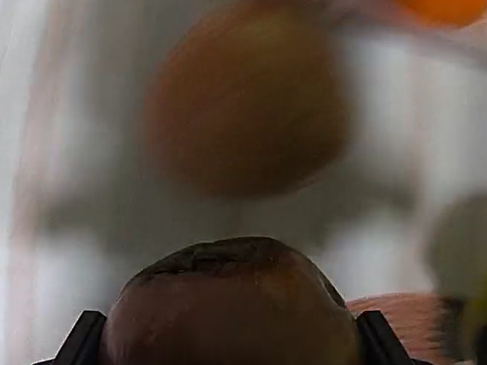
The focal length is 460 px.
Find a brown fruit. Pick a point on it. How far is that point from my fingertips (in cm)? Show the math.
Where the fingertips would meet: at (228, 316), depth ≈ 13.1 cm
Brown fruit: at (244, 109), depth ≈ 11.6 cm
Forward = object depth − fingertip depth = 11.6 − 13.1 = -1.5 cm
Right of the fingertips ≈ 0.4 cm
Down from the fingertips ≈ -5.7 cm
Straight-line distance = √(forward² + right² + down²) = √((-1.5)² + 0.4² + (-5.7)²) = 5.9 cm
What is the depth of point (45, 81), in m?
0.163
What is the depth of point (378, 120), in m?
0.180
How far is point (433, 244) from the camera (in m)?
0.182
